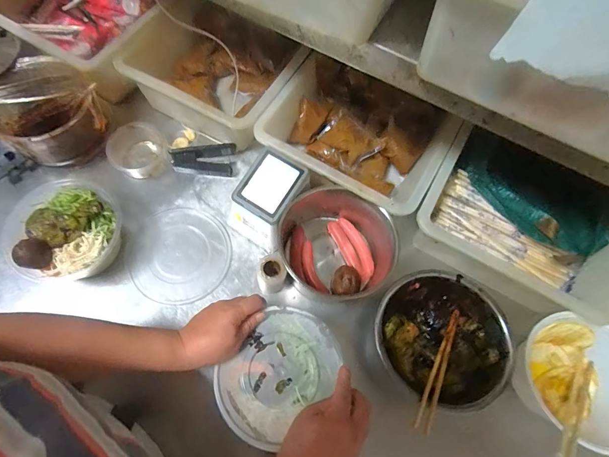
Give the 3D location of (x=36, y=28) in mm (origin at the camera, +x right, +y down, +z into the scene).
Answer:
(-547, -407, 658)

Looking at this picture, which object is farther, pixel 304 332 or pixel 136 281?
pixel 136 281

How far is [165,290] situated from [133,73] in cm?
36.9

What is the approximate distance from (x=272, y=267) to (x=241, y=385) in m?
0.165

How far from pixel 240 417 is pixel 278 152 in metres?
0.376

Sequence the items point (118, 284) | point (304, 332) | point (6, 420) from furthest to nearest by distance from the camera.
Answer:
point (118, 284) → point (304, 332) → point (6, 420)

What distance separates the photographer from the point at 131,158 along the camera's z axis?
2.107 feet

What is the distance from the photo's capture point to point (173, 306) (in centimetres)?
53.7

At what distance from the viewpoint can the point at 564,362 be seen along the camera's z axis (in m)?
0.539

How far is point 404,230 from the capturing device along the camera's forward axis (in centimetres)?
61.5

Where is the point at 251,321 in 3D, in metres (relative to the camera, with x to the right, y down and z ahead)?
(-0.072, 0.122, 0.449)

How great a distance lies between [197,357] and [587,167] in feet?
1.495

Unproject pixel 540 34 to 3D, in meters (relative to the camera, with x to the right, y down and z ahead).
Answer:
(0.155, -0.128, 0.245)

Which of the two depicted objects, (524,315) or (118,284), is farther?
(524,315)

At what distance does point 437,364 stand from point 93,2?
36.53 inches

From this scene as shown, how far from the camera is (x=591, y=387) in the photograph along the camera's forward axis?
20.90 inches

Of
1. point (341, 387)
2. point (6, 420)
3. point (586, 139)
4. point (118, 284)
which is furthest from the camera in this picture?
point (118, 284)

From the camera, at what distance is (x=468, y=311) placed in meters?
0.555

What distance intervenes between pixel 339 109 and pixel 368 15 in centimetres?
31.8

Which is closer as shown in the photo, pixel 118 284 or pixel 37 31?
pixel 118 284

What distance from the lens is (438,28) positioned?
1.004ft

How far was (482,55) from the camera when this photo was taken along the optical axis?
0.301m

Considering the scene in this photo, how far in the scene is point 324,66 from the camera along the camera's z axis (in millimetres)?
660
